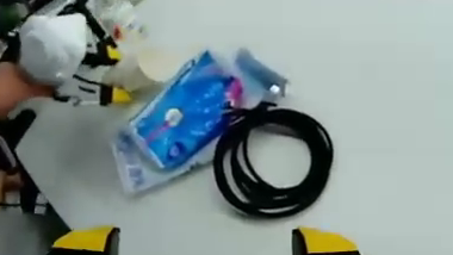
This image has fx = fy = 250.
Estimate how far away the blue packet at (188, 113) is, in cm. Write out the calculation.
Real size ≈ 13.1 cm
Edge pixels: (148, 156), (228, 73)
Apparent size = √((228 − 148)² + (156 − 73)²) = 115 px
Depth = focal length × real size / apparent size = 250 × 13.1 / 115 = 28.5 cm
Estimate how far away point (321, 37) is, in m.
0.31
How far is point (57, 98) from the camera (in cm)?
27.3
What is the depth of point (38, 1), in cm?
59.6
